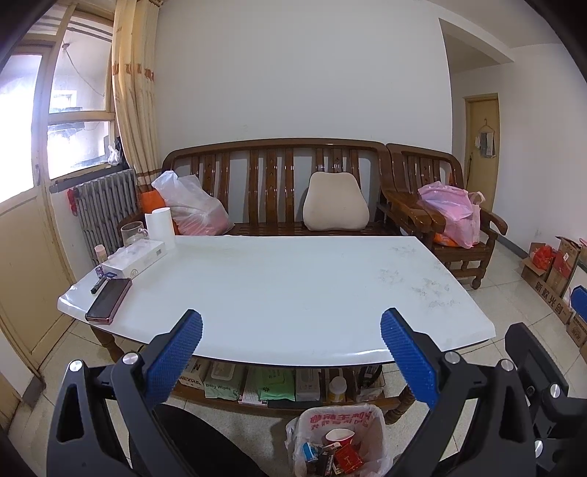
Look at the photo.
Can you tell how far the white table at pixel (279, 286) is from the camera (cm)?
approx. 48.4 centimeters
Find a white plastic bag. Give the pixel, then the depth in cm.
(339, 422), 48.8 centimeters
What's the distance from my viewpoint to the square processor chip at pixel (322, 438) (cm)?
not visible
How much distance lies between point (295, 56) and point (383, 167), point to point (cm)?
approx. 103.9 centimeters
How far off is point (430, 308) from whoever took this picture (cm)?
approx. 38.2 centimeters
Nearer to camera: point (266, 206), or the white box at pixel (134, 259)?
the white box at pixel (134, 259)
